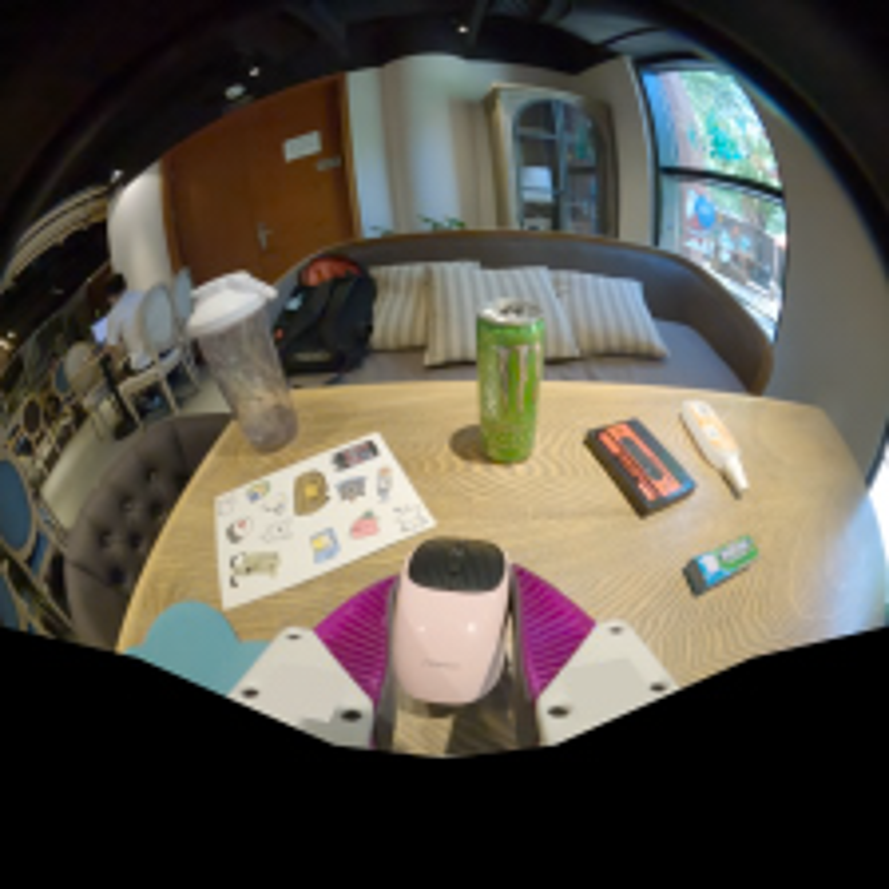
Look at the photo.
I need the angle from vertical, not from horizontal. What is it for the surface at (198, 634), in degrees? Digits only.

89

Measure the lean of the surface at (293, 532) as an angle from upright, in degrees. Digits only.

89

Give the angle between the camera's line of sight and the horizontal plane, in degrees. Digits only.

41

